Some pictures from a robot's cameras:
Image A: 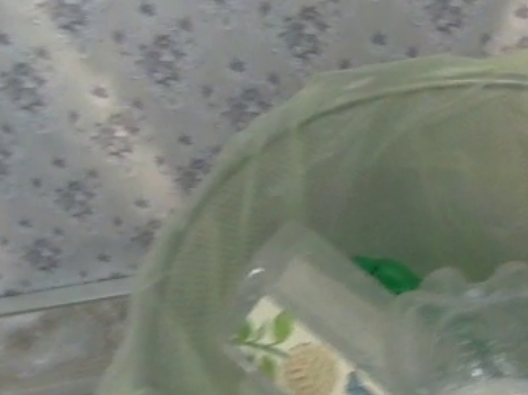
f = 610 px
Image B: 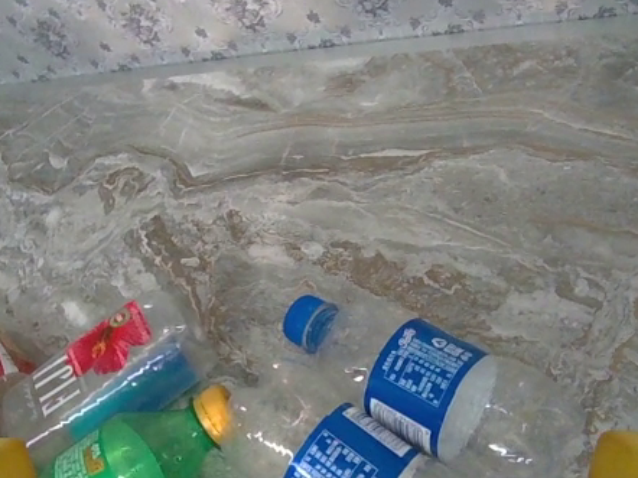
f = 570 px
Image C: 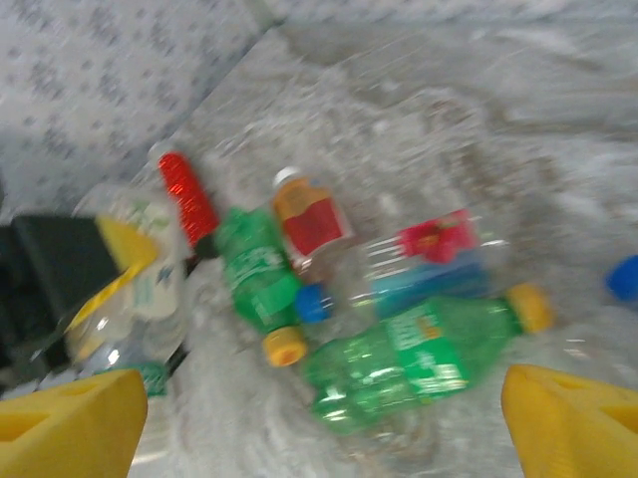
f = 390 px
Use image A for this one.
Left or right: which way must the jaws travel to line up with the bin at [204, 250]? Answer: Left.
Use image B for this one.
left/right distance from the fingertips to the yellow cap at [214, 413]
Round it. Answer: That's 5cm to the left.
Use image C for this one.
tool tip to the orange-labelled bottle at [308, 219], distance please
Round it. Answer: About 24cm.
